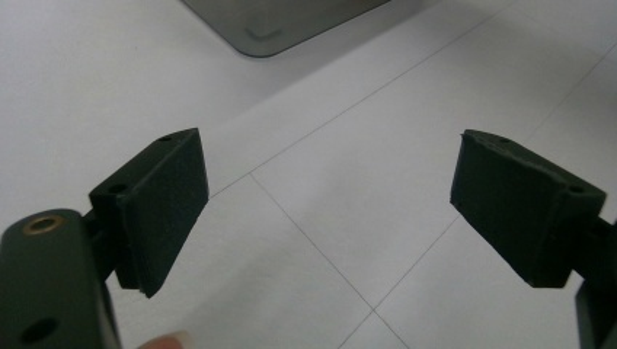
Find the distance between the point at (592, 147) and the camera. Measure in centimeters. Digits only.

21.3

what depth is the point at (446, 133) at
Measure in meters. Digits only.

0.205

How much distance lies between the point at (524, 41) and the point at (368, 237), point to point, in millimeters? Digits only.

243

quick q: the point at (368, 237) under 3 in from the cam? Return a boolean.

false

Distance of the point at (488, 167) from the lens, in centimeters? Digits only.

8.4

